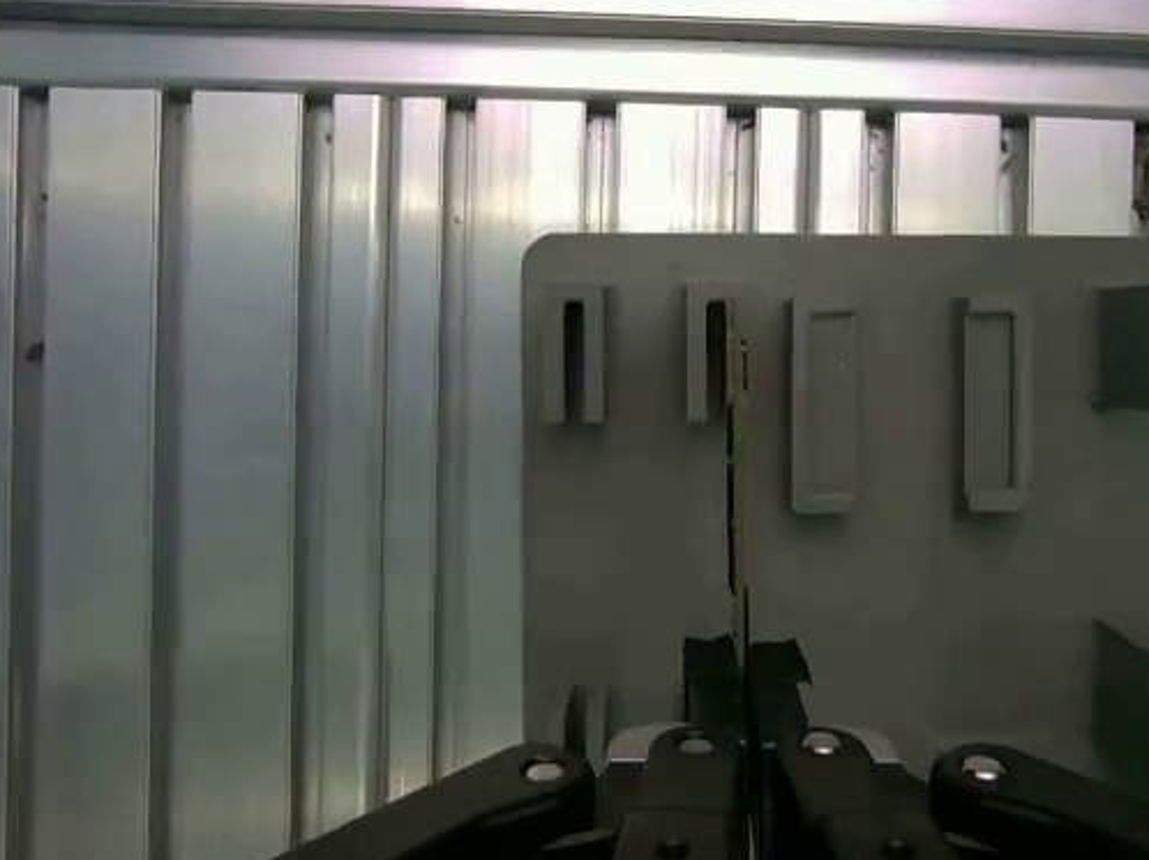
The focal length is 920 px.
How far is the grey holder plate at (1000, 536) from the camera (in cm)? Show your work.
Actual size ≈ 14.8 cm
Opposite edges: (919, 763), (924, 238)
Size in pixels = √((924 − 919)² + (763 − 238)²) = 525 px
Distance = focal length × actual size / size in pixels = 920 × 14.8 / 525 = 25.9 cm
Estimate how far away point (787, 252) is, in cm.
25.2
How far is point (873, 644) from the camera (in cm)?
25.4
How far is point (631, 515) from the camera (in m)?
0.25
